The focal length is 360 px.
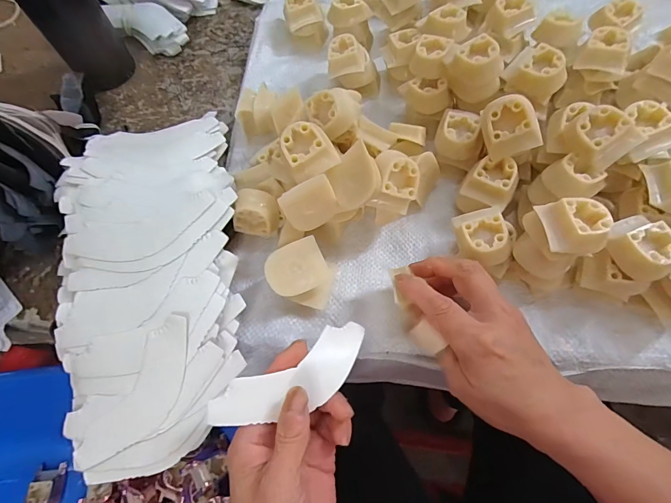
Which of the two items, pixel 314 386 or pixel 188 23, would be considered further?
pixel 188 23

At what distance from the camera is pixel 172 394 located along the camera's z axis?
25.9 centimetres

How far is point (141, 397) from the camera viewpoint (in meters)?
0.258

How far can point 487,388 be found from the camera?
0.745 ft

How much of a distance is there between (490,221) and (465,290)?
67 millimetres

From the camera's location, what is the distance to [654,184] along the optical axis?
0.870 feet

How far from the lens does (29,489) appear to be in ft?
1.507

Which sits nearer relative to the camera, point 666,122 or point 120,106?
point 666,122

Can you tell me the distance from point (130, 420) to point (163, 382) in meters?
0.034

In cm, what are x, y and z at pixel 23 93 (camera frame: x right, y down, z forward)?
(-36.6, -18.6, 42.5)

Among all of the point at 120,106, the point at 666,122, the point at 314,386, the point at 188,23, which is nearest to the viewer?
the point at 314,386

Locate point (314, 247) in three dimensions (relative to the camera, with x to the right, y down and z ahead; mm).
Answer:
(-17, -3, 288)

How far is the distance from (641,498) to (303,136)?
1.024 ft

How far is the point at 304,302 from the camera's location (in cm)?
29.2

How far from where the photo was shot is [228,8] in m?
0.466

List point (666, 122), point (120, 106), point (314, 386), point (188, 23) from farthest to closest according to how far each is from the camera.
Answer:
point (188, 23)
point (120, 106)
point (666, 122)
point (314, 386)

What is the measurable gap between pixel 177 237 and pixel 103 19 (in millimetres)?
282

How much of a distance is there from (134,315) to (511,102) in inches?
12.83

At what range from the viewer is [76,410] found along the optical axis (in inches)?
10.21

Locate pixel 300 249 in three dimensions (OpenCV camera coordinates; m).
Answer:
(-0.028, -0.002, 0.286)

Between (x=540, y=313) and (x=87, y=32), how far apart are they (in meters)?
0.515

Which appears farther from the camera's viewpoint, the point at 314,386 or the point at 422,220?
the point at 422,220

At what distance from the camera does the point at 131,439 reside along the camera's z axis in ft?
0.838
